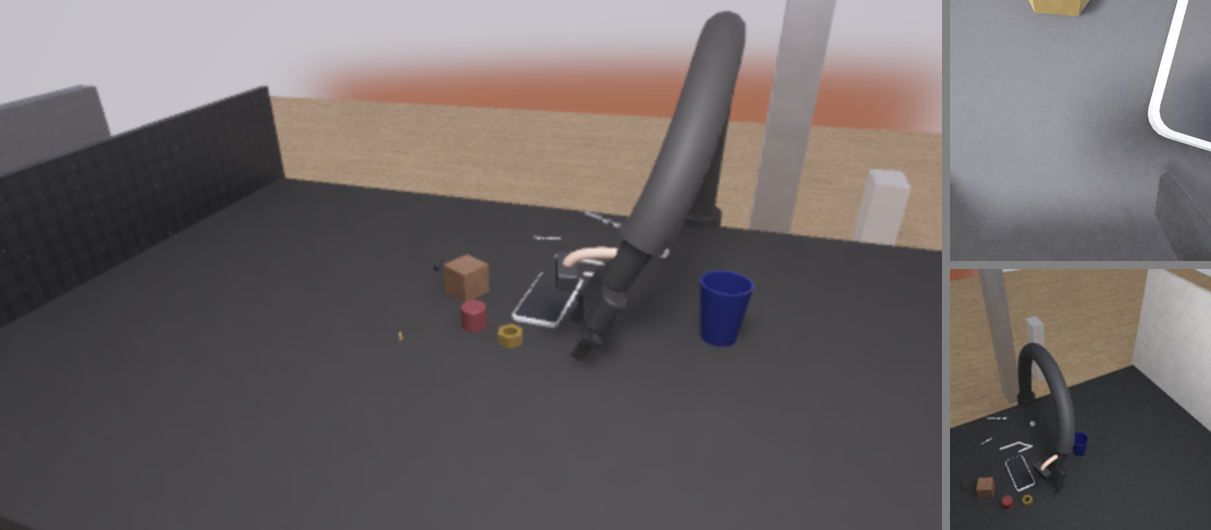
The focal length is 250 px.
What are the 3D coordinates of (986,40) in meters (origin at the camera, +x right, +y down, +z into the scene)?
(-0.039, -0.037, 0.102)

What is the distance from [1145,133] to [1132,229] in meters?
0.04

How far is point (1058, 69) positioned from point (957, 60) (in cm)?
4.2

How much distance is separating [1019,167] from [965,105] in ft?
0.11

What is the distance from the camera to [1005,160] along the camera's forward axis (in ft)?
0.32

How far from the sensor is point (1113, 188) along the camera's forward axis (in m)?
0.10

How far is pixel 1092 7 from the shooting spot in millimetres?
108

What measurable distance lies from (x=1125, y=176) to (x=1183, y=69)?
0.05 metres

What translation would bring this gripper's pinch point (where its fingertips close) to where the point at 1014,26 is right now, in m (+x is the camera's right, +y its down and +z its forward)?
(-0.013, -0.067, 0.018)

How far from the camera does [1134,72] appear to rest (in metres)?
0.11

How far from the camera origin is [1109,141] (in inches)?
4.05

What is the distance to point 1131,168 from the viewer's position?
103 mm

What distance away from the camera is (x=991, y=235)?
0.312ft

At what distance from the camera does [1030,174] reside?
0.10 m

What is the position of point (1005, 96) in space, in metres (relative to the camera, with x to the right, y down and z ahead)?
(-0.031, -0.014, 0.101)

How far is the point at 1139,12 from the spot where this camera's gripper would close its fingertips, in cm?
8.8

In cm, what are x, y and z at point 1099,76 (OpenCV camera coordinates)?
(0.8, -2.3, 10.5)

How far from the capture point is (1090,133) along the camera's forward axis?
10.2cm
